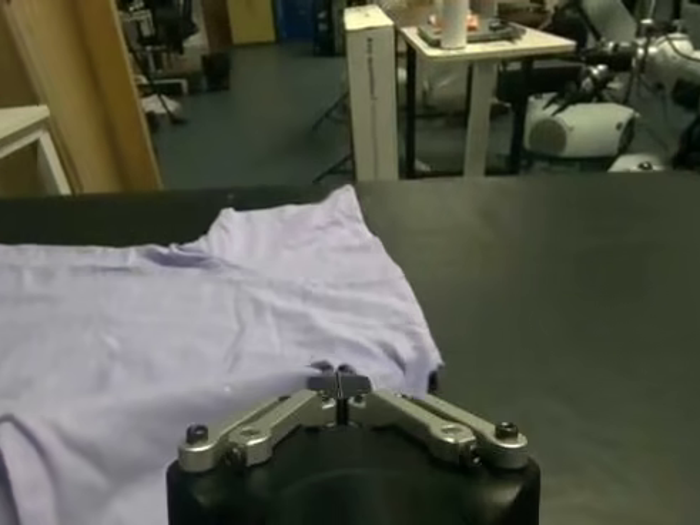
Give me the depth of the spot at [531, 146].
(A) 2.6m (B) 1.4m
(A) 2.6m
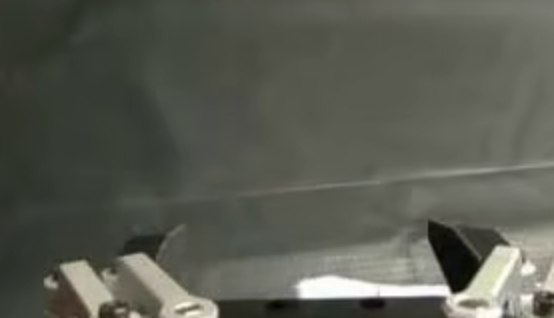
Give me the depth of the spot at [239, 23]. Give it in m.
0.4m
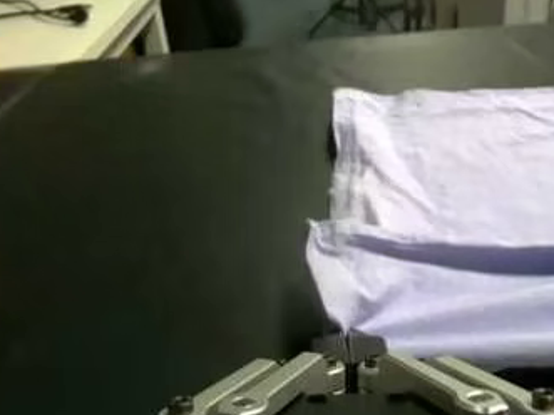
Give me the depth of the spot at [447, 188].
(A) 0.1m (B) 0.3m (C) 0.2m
(B) 0.3m
